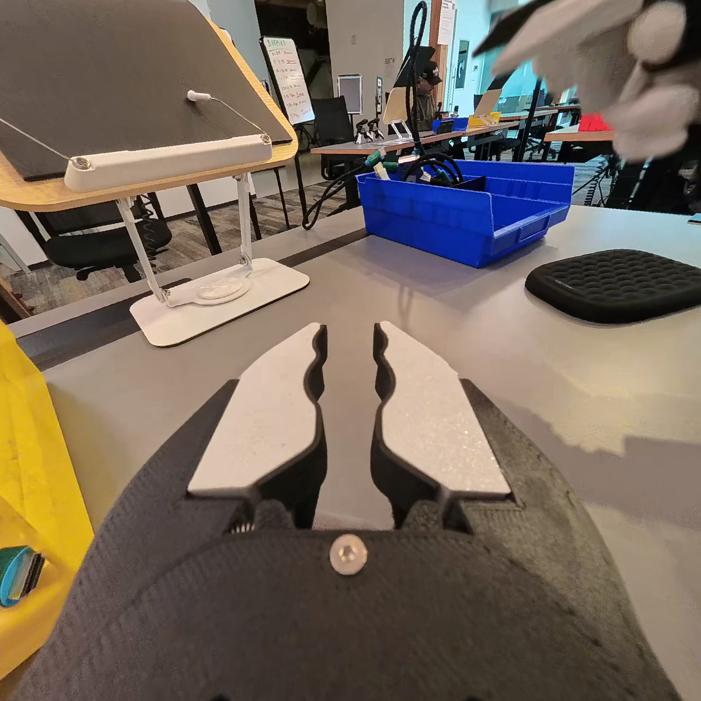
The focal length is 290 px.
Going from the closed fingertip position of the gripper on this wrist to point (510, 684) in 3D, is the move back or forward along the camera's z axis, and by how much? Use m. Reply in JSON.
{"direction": "back", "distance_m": 0.106}

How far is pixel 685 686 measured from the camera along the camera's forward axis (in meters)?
0.119

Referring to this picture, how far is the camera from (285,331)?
13.70 inches

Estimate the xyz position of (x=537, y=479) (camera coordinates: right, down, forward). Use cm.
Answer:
(4.1, 2.8, 6.4)

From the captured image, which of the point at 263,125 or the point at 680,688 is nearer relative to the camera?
the point at 680,688

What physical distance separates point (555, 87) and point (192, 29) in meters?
0.438

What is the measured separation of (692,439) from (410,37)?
32.31 inches

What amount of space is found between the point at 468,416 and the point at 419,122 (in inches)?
148.83

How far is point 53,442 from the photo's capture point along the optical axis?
0.209 meters

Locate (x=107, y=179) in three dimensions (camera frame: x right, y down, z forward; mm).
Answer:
(-216, -152, 261)

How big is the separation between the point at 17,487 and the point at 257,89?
49.6 centimetres

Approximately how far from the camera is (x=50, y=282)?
257.1cm

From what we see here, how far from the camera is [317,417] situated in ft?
0.260

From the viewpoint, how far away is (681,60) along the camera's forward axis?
155mm

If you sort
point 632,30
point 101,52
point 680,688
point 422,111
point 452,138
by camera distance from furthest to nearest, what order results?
1. point 422,111
2. point 452,138
3. point 101,52
4. point 632,30
5. point 680,688

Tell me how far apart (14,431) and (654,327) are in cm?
50.5

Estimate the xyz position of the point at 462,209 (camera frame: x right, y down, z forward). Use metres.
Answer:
(0.152, -0.192, 0.400)

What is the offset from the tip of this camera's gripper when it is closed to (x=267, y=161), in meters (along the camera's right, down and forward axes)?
(-0.105, -0.227, 0.227)

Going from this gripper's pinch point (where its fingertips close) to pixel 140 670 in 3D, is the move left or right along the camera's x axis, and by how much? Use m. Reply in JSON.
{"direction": "left", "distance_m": 0.028}

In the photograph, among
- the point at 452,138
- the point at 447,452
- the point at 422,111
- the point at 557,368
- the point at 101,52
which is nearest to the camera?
the point at 447,452

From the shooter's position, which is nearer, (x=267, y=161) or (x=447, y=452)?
(x=447, y=452)

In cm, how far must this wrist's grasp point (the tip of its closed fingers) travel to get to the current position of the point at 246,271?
39.0

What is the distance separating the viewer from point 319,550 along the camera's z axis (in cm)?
4.9

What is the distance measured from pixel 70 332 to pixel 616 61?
58.0 cm

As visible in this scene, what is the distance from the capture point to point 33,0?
287 mm

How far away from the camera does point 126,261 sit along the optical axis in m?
1.481

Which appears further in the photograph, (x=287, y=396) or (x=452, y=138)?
(x=452, y=138)
